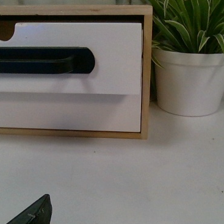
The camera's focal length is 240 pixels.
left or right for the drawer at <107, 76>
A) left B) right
A
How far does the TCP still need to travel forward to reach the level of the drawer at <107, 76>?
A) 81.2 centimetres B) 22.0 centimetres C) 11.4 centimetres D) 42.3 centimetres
B
